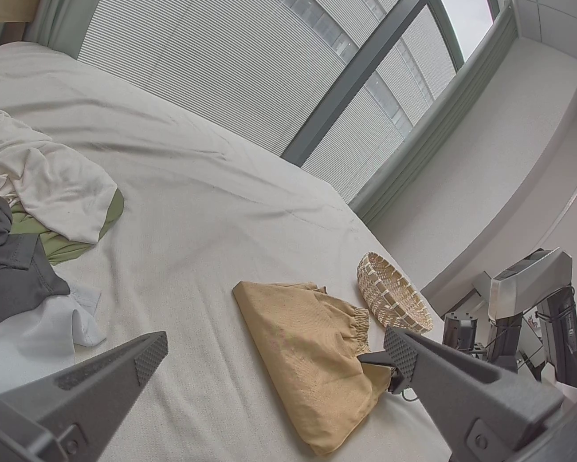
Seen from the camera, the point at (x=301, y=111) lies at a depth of 134.2 centimetres.
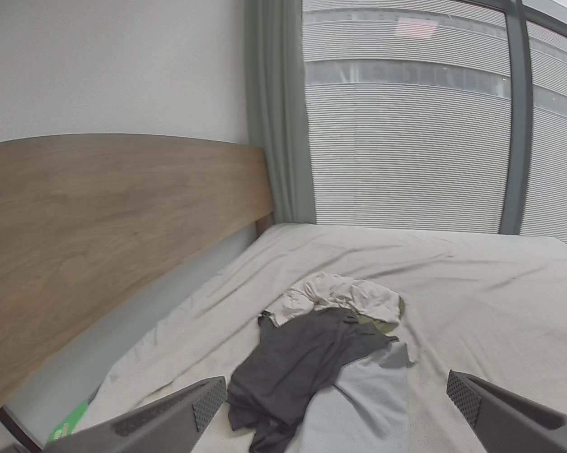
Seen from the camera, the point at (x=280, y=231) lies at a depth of 131.1 centimetres.
